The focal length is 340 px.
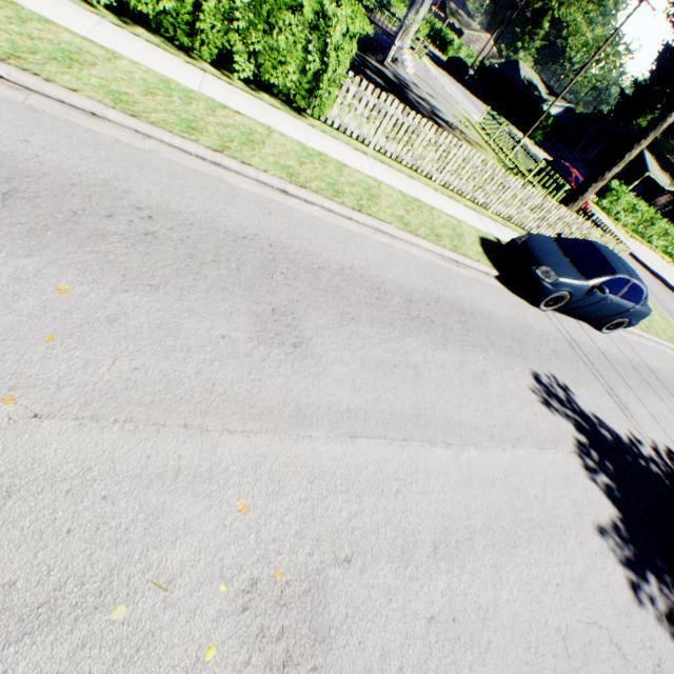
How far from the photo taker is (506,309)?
24.9 ft

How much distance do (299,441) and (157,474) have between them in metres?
1.22

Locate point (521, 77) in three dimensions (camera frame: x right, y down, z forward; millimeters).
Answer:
(29718, -41741, 54188)

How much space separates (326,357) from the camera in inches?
160

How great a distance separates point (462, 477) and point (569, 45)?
108145mm

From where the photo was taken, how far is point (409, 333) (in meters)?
5.20

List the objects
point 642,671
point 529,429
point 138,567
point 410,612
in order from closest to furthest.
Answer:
point 138,567
point 410,612
point 642,671
point 529,429

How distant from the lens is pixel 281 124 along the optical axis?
7.29 meters

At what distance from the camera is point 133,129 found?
483cm

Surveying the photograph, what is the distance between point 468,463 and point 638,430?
18.7 ft

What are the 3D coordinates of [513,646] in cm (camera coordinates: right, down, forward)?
(162, 284, 309)

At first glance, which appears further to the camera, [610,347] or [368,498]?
[610,347]

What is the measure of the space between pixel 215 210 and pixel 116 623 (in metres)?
4.42

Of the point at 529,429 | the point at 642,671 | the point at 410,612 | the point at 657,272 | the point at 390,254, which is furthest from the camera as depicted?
the point at 657,272

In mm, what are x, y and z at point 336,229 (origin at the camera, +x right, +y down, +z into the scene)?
(-9, -1929, 6023)

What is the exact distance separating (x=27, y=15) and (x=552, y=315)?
11751 millimetres

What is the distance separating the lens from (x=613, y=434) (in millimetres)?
6508

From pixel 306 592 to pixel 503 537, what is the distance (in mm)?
2438

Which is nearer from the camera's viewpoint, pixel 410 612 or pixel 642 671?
pixel 410 612

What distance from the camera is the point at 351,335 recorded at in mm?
4520

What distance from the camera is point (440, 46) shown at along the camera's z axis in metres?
59.3

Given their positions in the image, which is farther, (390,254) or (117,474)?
(390,254)

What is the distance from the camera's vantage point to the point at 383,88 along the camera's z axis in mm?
15758
